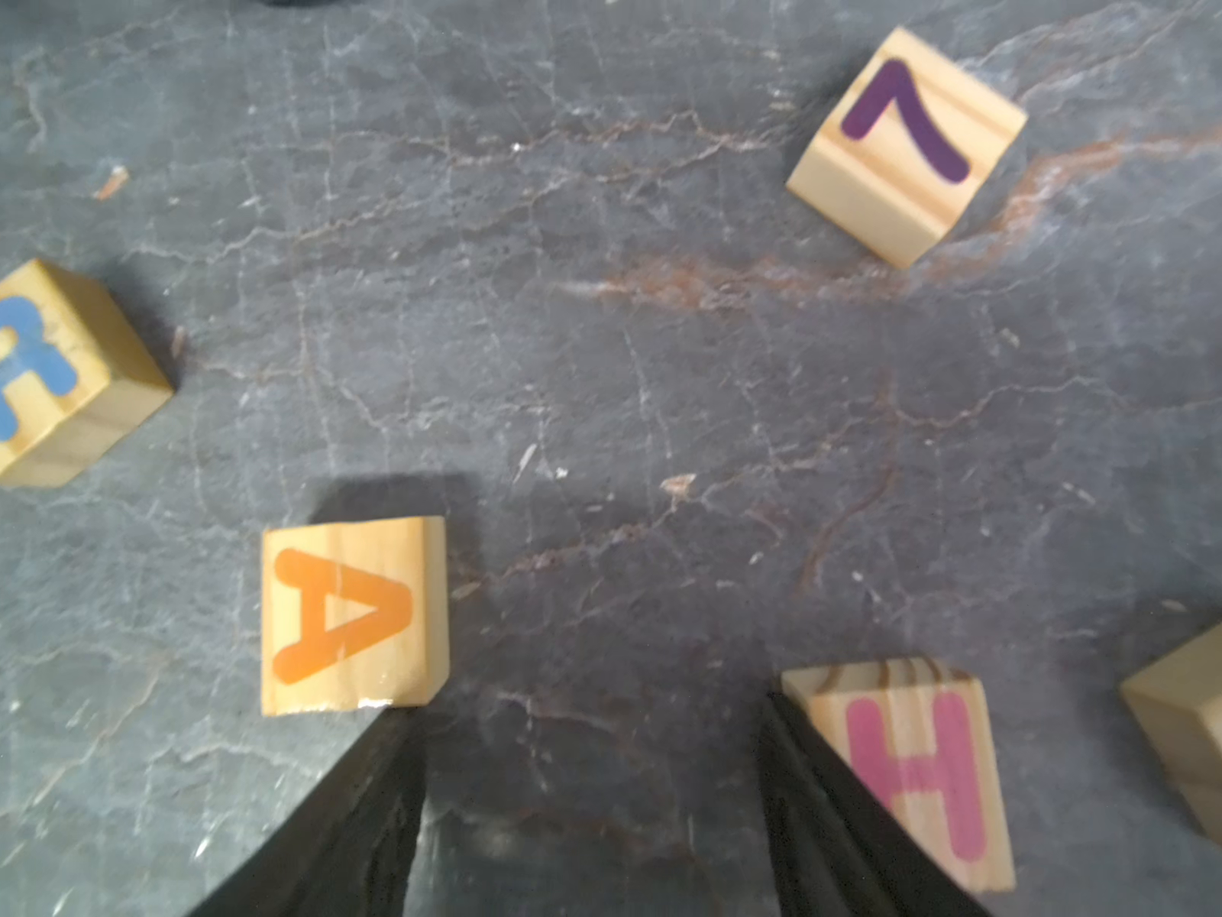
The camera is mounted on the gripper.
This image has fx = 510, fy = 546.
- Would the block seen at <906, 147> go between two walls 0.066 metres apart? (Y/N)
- Y
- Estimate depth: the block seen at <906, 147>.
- Roughly 3.8 inches.
